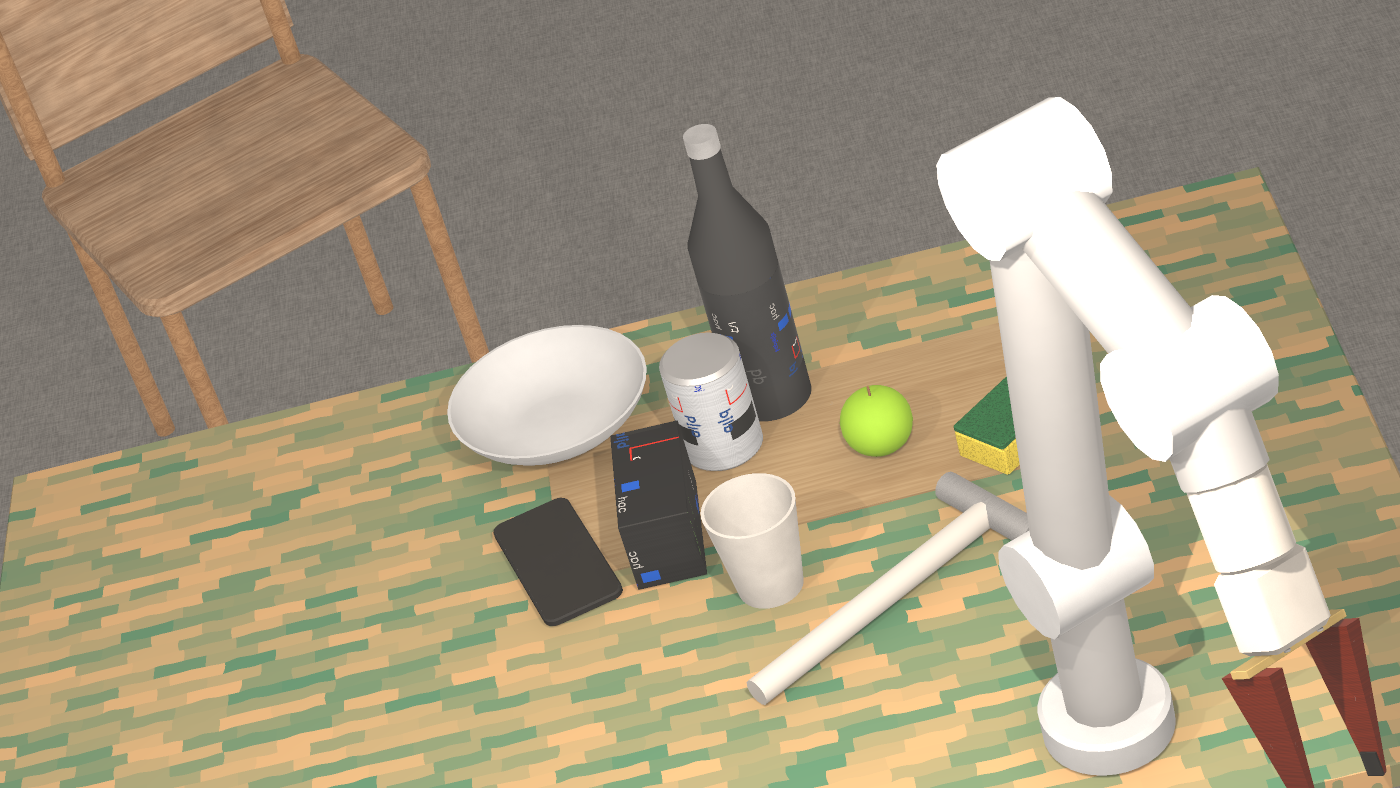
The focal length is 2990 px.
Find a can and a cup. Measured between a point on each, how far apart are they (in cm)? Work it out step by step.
Can: at (711, 401), depth ≈ 267.6 cm
Cup: at (757, 537), depth ≈ 251.1 cm
Difference across the image ≈ 12.0 cm
Depth difference = 267.6 − 251.1 = 16.5 cm
Straight-line distance = √(difference across the image² + depth difference²) = √(12.0² + 16.5²) = 20.4 cm
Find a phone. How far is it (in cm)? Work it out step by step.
Pixel: (557, 561)
Opposite edges: (521, 582), (593, 540)
Span in the image = √((593 − 521)² + (582 − 540)²) = 83 px
Physical span ≈ 7.6 cm
Distance from the camera = focal length × physical span / span in the image = 2990 × 7.6 / 83 = 273.8 cm
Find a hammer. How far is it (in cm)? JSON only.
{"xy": [895, 581], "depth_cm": 253.2}
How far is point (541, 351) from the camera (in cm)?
289.0
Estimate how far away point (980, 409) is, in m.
2.658
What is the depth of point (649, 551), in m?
2.604
